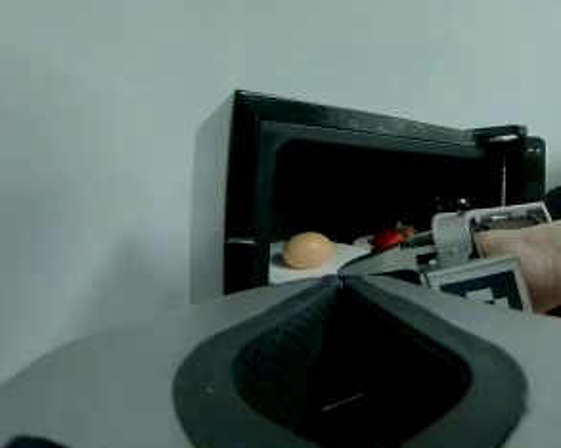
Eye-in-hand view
- whats closer to the camera the point at <309, 251> or the point at <460, 94>
Tell me briefly.
- That's the point at <309, 251>.
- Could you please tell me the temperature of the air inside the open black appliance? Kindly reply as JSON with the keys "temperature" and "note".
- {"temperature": null, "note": "I'm sorry, but the temperature can't be told from the photo."}
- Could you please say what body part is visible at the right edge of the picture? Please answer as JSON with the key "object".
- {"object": "a person's hand"}
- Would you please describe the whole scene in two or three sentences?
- A black box-like appliance that looks like a microwave stands open against a pale wall, with a brownish-orange egg-shaped item and something red inside it. On the right, a hand is visible beside a grey and white gripper-like device reaching toward the opening. In the foreground, dark gripper jaws extend over a pale surface.
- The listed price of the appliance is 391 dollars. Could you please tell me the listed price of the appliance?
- The listed price of the appliance is 391 dollars.
